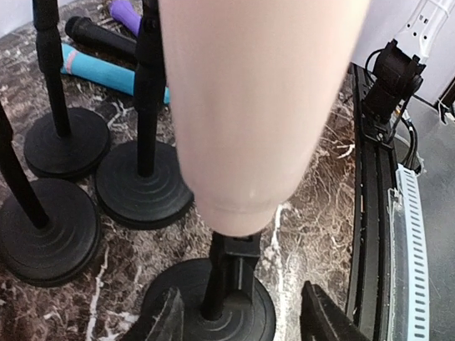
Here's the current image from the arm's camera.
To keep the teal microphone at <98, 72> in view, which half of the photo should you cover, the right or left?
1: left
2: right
2
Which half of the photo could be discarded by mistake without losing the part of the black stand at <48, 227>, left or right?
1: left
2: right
2
